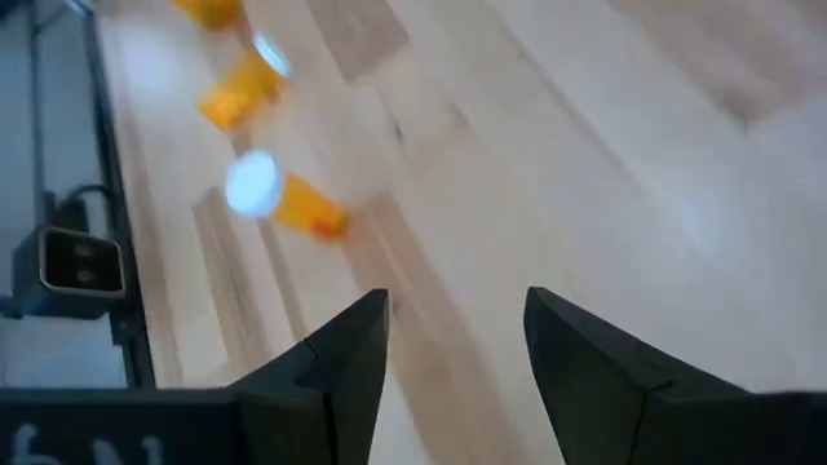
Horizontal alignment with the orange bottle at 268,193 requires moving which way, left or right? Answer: left
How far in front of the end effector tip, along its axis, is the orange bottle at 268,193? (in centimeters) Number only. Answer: 6.5
